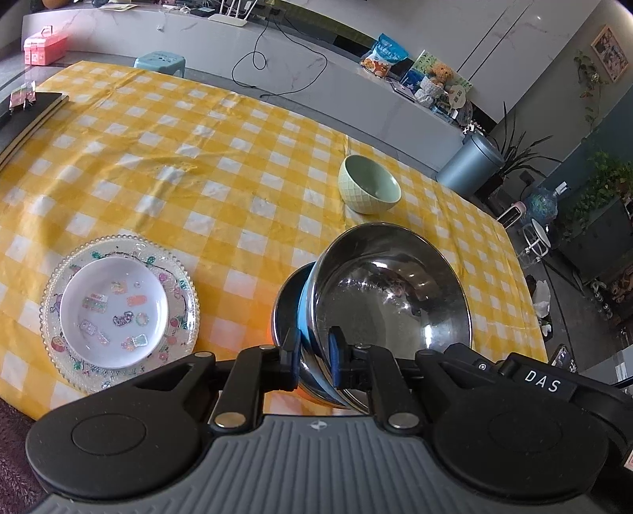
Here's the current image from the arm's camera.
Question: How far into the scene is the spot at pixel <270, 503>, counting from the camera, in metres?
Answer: Somewhere near 0.037 metres.

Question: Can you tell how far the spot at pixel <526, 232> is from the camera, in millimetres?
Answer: I'd estimate 1767 millimetres.

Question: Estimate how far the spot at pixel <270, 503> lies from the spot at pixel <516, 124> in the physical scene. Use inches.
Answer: Just about 87.7 inches.

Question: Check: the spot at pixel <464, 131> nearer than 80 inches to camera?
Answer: yes

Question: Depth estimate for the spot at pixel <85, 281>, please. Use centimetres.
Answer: That's 19.2 centimetres.

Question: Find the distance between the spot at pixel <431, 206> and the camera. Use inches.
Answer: About 20.8 inches from the camera.

